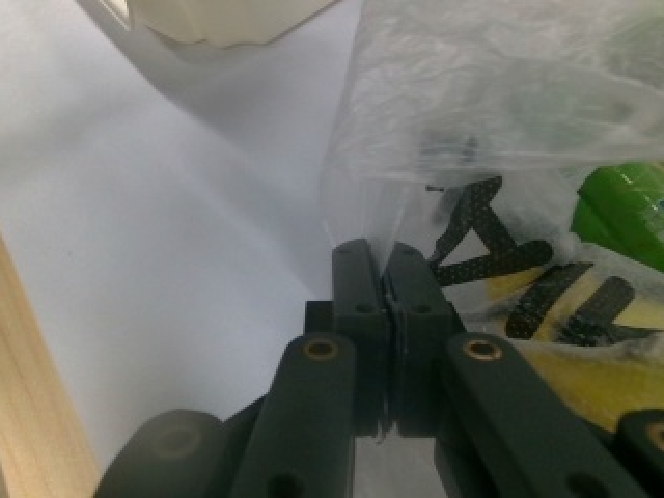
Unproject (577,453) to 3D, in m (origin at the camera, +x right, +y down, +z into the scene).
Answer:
(0.027, 0.023, 0.049)

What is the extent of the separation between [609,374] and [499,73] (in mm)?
103

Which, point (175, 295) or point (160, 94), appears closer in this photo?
point (175, 295)

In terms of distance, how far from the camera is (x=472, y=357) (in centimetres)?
6.7

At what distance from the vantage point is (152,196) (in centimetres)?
18.7

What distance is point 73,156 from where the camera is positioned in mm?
208

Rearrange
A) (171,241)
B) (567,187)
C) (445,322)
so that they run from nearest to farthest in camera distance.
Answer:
(445,322) < (567,187) < (171,241)

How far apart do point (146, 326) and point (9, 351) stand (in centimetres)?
5.6

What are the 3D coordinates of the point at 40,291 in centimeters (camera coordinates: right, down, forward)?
(-11.4, 1.7, 17.6)

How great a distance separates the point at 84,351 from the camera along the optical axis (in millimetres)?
158

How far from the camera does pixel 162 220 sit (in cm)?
17.9

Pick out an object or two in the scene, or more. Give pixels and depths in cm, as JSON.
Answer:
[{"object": "green packet", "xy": [662, 223], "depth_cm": 10.1}, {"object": "yellow packet", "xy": [538, 301], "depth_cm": 10.4}]

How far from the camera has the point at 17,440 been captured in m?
0.148

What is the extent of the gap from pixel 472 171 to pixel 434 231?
0.021m

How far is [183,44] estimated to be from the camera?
23.8cm

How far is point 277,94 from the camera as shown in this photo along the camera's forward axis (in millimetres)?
206

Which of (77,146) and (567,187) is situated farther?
(77,146)

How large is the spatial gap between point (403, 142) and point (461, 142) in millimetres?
18
